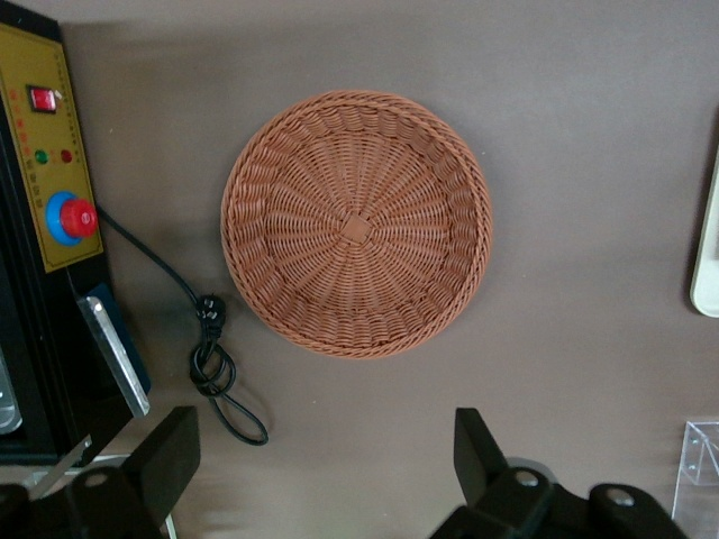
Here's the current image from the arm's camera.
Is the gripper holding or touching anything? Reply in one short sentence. The gripper doesn't appear to be holding or touching anything.
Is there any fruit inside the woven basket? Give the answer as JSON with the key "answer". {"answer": "no"}
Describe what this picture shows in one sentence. A round woven basket sits on a plain grey surface beside a black machine with a yellow control panel and a bundled black cable, with dark gripper parts along the bottom edge.
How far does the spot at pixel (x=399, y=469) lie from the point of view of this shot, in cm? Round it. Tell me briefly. Maybe 62cm.
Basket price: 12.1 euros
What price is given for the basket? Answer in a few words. 12.1 euros
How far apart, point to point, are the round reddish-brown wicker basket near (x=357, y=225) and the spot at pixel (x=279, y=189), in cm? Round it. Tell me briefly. They're about 10cm apart.
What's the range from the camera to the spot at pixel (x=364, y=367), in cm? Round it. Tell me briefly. About 57cm.
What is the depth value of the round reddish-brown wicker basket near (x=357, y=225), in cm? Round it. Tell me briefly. About 50cm from the camera.
